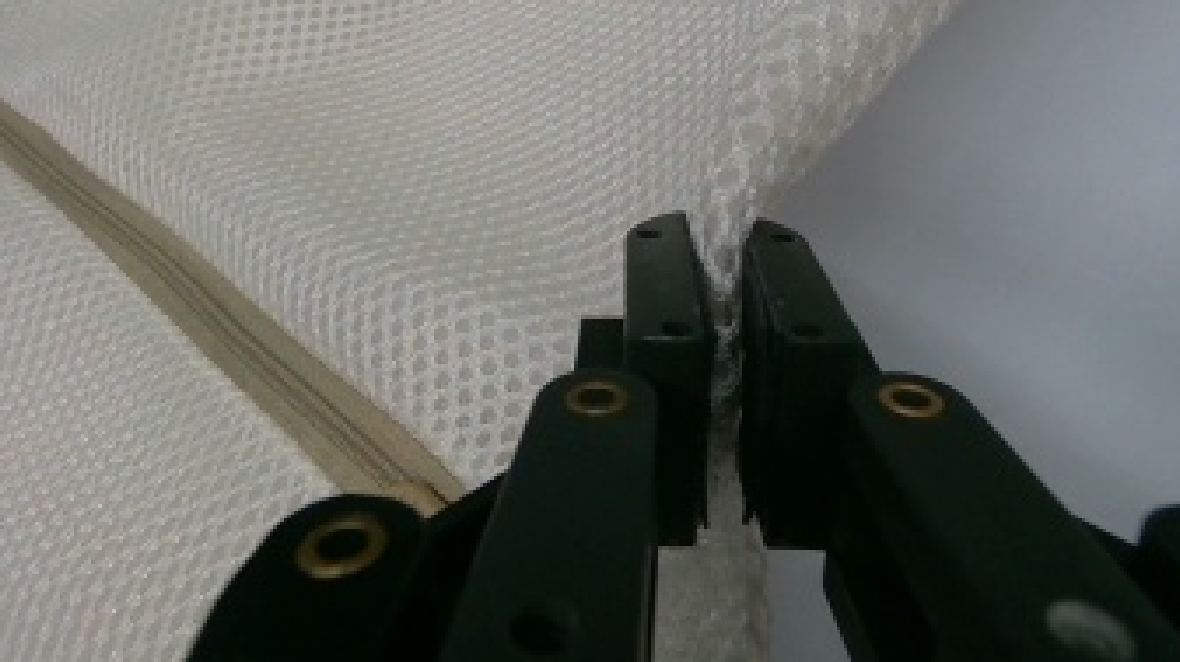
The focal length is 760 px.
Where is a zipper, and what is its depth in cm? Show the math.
Position in the image: (166, 288)
Edge pixels: (144, 293), (187, 243)
Apparent size = sqrt((187 - 144)^2 + (293 - 243)^2) = 66 px
Actual size: about 1.5 cm
Depth = focal length * actual size / apparent size = 760 * 1.5 / 66 = 17.3 cm
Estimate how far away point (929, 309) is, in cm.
15.1
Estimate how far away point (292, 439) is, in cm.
13.7
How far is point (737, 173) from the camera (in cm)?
10.8
